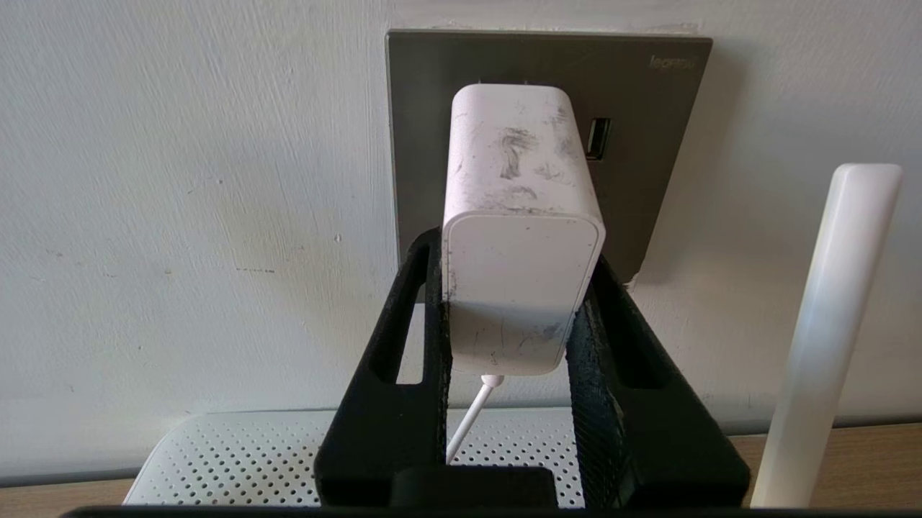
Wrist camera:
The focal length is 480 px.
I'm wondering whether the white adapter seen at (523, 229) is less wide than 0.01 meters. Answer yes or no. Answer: no
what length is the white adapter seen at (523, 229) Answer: 0.070 meters
